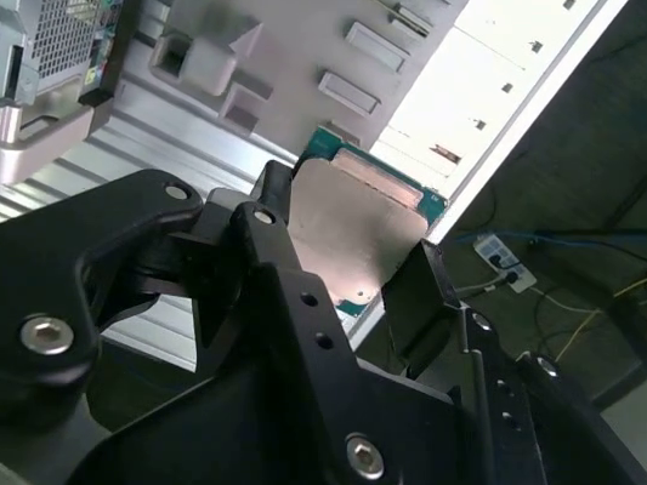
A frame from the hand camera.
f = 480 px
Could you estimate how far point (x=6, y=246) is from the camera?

7.1 centimetres

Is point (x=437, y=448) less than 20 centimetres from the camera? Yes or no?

yes

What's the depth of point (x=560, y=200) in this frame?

137.0 centimetres

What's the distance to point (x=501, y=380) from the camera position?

9.7 centimetres

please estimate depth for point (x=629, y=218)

138.4 centimetres

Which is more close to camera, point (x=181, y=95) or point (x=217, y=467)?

point (x=217, y=467)

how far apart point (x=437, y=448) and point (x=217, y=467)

3.9 centimetres

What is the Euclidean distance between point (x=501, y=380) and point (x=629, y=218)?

154.2 centimetres

